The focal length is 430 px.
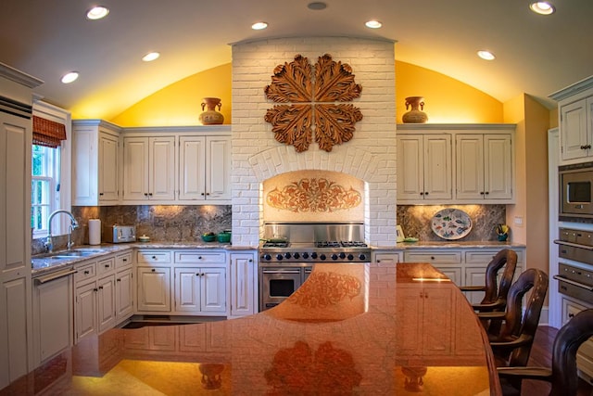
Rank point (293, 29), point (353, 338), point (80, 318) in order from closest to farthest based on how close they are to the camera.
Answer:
point (353, 338) → point (80, 318) → point (293, 29)

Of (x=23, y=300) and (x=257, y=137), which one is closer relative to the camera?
(x=23, y=300)

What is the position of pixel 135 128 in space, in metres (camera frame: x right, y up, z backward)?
(-2.08, 0.90, -5.59)

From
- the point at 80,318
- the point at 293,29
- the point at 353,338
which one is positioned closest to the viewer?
the point at 353,338

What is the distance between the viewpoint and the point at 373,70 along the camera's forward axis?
5.22 m

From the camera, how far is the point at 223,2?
13.2ft

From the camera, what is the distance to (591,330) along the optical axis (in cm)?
155

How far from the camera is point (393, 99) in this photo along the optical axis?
5227 mm

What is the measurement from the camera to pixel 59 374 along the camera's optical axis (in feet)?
4.43

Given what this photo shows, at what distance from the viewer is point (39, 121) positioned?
14.8 ft

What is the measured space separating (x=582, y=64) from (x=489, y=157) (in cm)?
161

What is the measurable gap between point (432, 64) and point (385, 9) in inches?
61.5

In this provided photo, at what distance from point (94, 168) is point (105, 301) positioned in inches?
62.0

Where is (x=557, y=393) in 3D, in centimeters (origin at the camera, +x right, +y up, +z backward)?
(97, -73, -161)

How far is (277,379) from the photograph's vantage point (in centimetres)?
129

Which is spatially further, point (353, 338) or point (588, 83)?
point (588, 83)

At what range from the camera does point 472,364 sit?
57.0 inches

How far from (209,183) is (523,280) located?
3.99 metres

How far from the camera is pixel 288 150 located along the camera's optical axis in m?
5.23

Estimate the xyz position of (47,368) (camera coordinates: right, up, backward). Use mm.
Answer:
(-803, -550, -1396)

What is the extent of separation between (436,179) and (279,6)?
2802 millimetres

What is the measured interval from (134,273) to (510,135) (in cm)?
498

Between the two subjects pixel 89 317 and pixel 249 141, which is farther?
pixel 249 141
